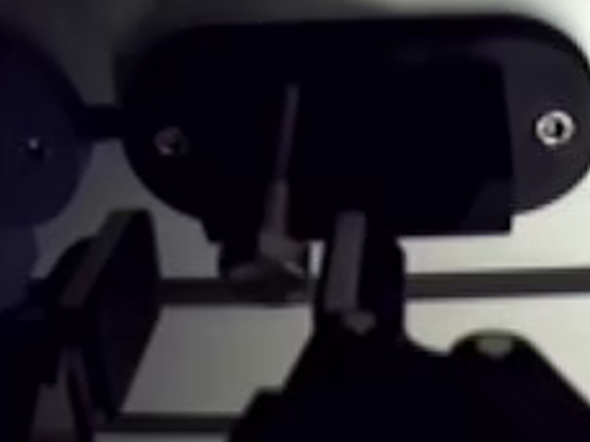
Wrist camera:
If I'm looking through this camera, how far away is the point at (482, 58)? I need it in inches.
It's 7.7 in away.
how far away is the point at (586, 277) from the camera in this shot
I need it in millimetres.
I'd estimate 243 mm.
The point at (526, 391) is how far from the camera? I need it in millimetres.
118 mm or so.
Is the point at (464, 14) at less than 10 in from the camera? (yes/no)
yes
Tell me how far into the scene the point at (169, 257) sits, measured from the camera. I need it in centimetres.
Roughly 24.6 cm from the viewpoint.
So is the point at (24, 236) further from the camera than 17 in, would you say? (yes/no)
no
